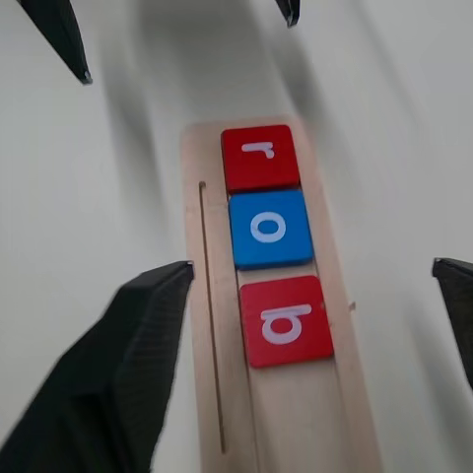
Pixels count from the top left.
Prompt: I'm curious how wide the blue tile seen at 268,221 is. Give it in inches.
Response: 1.1

Prompt: Is the red tile seen at 284,314's width under 2 in? Yes or no?
Response: yes

